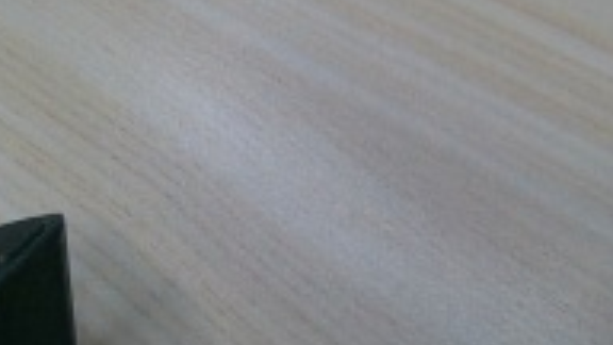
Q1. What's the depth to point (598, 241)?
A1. Relative to the camera, point (598, 241) sits at a depth of 10.5 centimetres.

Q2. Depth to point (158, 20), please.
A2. The z-distance from the camera to point (158, 20) is 12.9 centimetres.

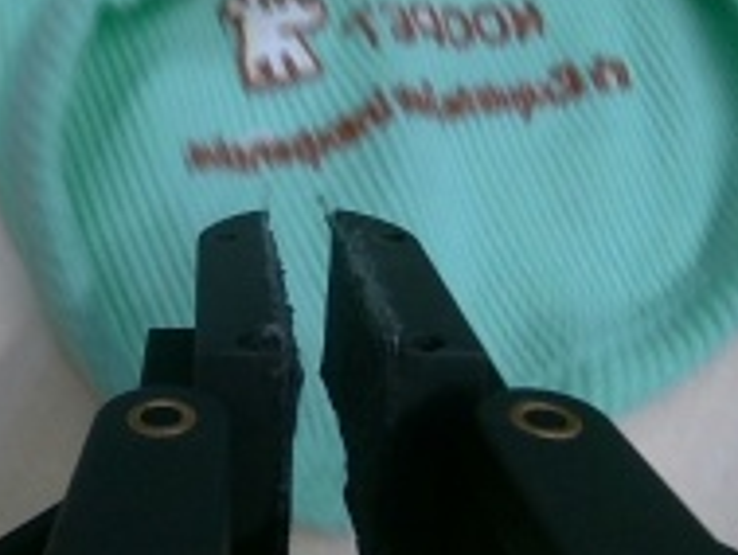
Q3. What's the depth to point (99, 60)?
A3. Relative to the camera, point (99, 60) sits at a depth of 14.6 centimetres.

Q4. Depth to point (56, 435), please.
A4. The z-distance from the camera to point (56, 435) is 13.0 centimetres.

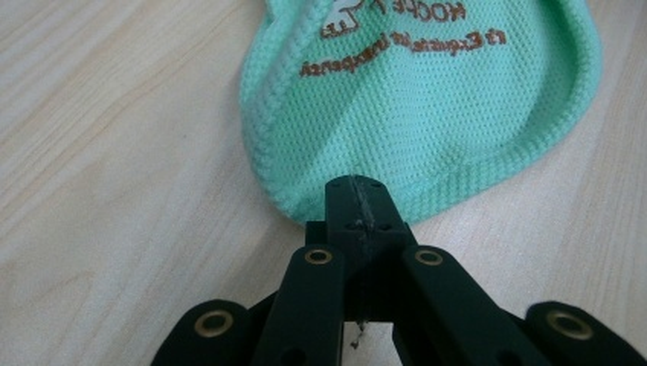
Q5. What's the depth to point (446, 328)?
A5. Relative to the camera, point (446, 328) sits at a depth of 5.1 centimetres.

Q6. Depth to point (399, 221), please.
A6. The z-distance from the camera to point (399, 221) is 7.9 centimetres.

